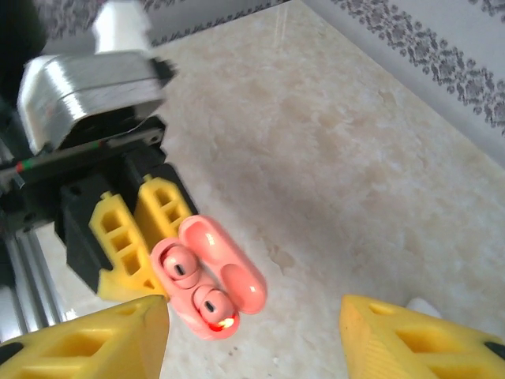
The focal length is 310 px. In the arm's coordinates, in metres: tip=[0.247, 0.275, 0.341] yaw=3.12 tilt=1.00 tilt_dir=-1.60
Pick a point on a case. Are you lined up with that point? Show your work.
Case: pixel (209, 288)
Spot straight below the gripper: (250, 364)
Offset right in the image ≈ -0.021 m
Offset up in the image ≈ 0.023 m
Image right, in the arm's axes = (cos(yaw), sin(yaw)) = (cos(3.12), sin(3.12)) = (-1.000, 0.022)
Image up, in the arm's axes = (-sin(yaw), cos(yaw)) = (-0.022, -1.000)
Move = offset right × image right + offset up × image up = -0.021 × (-1.000, 0.022) + 0.023 × (-0.022, -1.000) = (0.020, -0.023) m
Goal = tip + move = (0.247, 0.275) + (0.020, -0.023) = (0.267, 0.252) m
Distance to move = √(0.020² + (-0.023)²) = 0.030 m
Lined up (within 0.02 m)? 0.030 ≥ 0.02, so no
